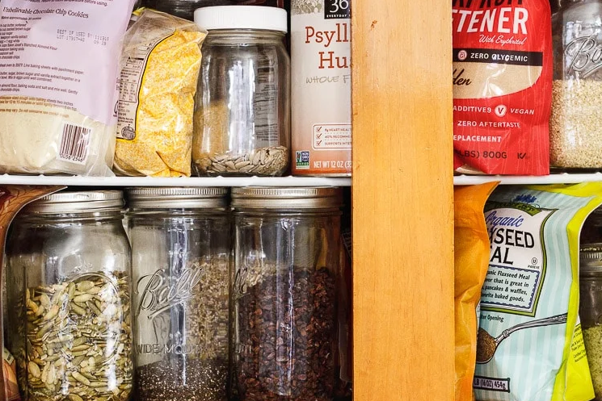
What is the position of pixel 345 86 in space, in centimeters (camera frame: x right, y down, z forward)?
(5, -12, 101)

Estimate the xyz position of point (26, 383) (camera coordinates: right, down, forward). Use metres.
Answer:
(-0.28, 0.19, 1.04)

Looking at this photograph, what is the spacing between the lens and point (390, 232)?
965 millimetres

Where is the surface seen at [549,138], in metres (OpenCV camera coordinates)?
(0.27, -0.07, 1.03)

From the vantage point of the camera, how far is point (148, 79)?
1.03 m

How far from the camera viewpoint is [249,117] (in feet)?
3.46

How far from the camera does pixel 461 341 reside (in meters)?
1.02

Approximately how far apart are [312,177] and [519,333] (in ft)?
0.92

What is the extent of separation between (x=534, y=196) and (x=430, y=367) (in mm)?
241

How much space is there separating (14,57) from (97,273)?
0.24m

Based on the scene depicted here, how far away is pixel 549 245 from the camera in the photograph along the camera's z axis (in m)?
1.03

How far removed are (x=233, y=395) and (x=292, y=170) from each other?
26 cm

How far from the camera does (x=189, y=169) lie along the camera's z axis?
1.04 m

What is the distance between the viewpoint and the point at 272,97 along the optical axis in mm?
1063

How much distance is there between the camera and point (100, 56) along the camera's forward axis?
102cm

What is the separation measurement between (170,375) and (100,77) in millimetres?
321

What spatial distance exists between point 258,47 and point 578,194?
386 mm

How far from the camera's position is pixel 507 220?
3.49ft
